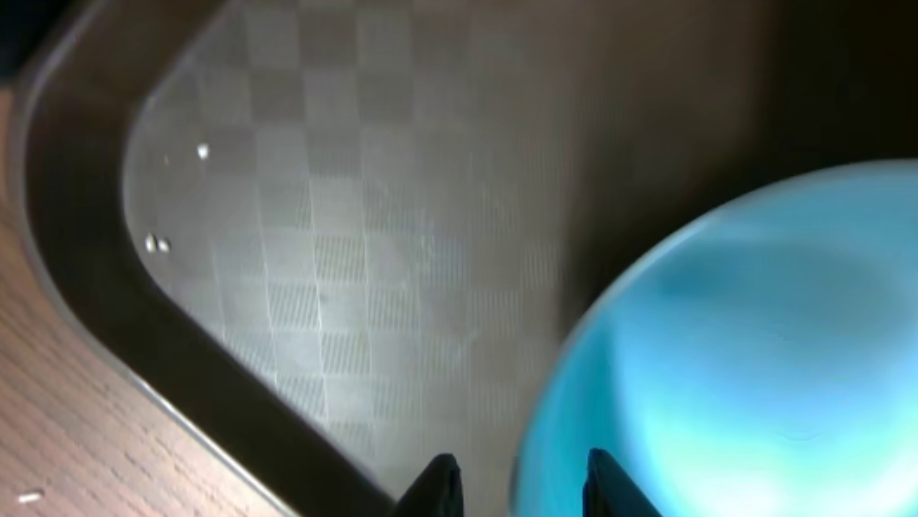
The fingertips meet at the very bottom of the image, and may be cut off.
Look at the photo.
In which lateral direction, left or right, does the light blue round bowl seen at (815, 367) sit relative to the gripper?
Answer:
right
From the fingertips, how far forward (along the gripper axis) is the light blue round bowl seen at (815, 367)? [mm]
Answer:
approximately 41 millimeters
